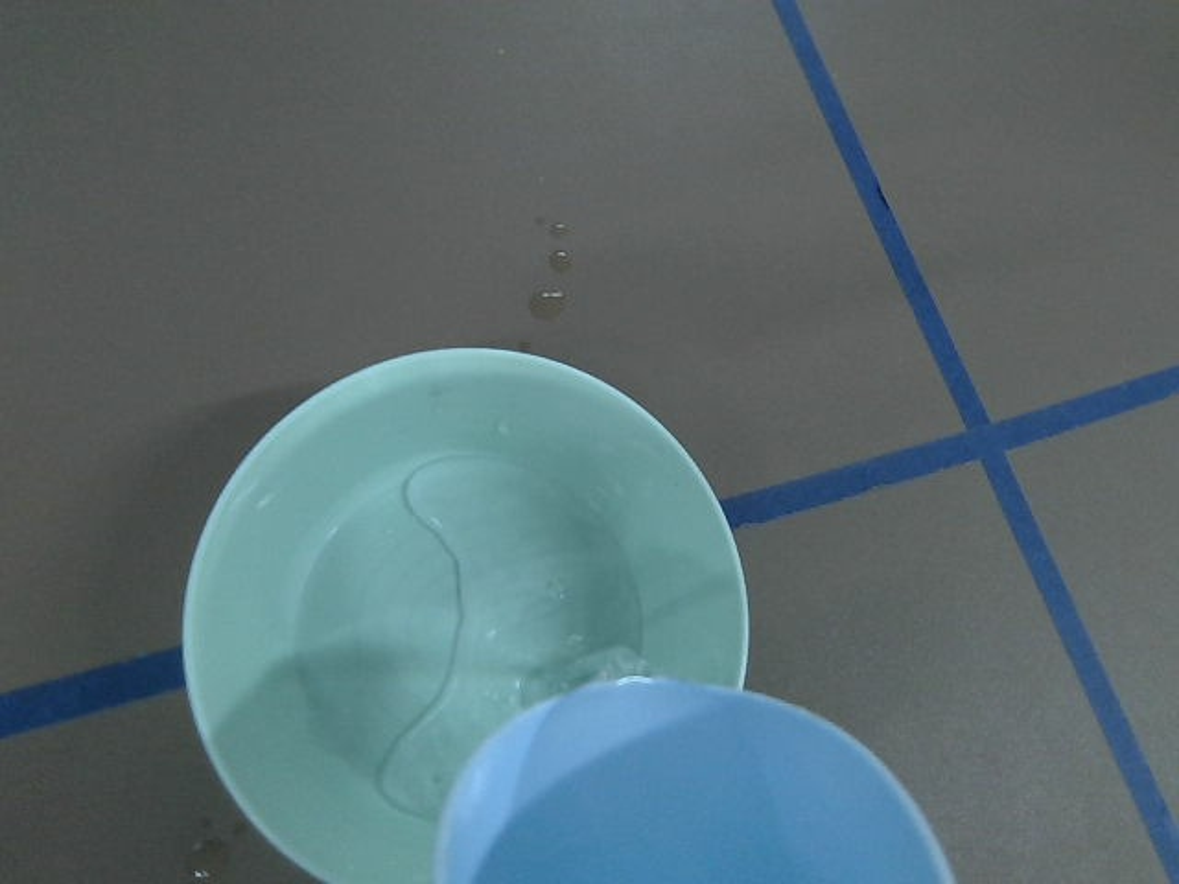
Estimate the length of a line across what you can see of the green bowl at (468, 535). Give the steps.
Actual span ≈ 12.0 cm
Edge pixels: (204, 744), (679, 444)
Apparent span = √((679 − 204)² + (744 − 444)²) = 562 px
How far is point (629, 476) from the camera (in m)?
0.22
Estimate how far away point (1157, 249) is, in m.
0.33
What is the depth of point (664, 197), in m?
0.29
